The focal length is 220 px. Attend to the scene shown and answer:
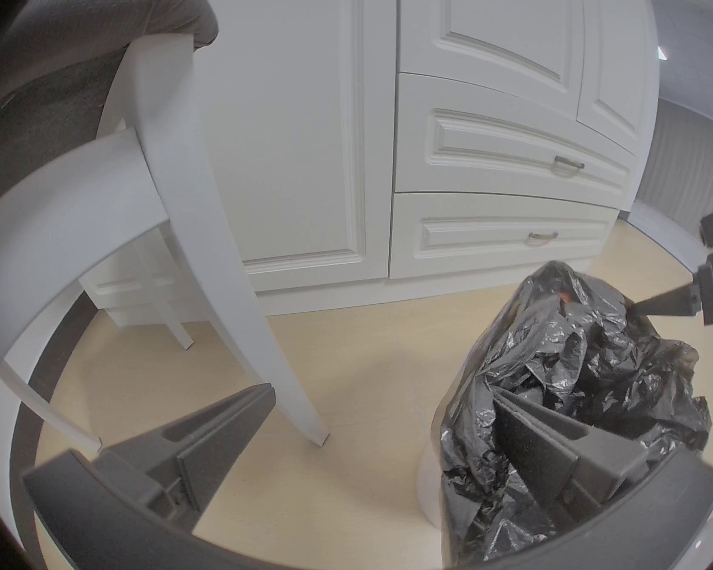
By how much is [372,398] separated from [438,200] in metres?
0.361

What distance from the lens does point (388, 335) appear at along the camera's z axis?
447 millimetres

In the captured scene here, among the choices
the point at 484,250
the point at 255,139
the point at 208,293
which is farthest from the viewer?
the point at 484,250

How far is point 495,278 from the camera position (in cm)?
51.2

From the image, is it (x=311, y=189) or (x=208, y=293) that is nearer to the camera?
(x=208, y=293)

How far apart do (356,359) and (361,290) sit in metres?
0.146

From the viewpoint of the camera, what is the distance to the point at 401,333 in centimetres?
44.9

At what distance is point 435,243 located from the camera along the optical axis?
41.5cm

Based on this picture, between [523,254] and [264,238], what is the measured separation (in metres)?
0.586

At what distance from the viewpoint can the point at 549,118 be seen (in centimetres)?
25.3

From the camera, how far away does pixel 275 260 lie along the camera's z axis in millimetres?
399

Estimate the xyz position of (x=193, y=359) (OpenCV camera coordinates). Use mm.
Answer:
(-355, 161, 408)

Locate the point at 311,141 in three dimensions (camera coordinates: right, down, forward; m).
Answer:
(-0.067, -0.203, 0.279)

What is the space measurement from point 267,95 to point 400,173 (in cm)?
22.6

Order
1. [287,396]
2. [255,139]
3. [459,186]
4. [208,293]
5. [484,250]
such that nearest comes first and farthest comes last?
[208,293], [287,396], [255,139], [459,186], [484,250]

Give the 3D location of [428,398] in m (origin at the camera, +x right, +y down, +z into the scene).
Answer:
(0.119, 0.194, 0.340)

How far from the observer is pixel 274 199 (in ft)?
1.071

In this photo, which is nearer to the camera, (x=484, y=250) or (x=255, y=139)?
(x=255, y=139)

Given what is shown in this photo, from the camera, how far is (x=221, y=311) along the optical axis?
0.104 m

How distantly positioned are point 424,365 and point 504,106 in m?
0.481

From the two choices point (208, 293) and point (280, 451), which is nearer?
point (208, 293)

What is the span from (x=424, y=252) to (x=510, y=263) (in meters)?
0.254

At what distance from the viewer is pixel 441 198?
0.354 meters
